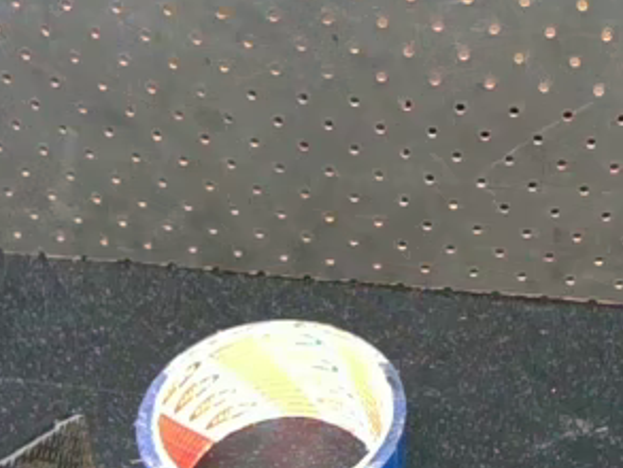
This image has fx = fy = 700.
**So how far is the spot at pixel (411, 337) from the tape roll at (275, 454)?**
3.7 in.

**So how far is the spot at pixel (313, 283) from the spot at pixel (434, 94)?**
5.0 in.

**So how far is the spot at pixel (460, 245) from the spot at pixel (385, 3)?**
5.1 in.

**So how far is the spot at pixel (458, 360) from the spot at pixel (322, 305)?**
3.2 in.

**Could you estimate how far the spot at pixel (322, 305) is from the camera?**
14.7 in.

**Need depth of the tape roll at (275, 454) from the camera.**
11.4 in.

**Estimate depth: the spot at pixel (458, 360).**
13.0 in.

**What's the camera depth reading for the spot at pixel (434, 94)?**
12.8 in.

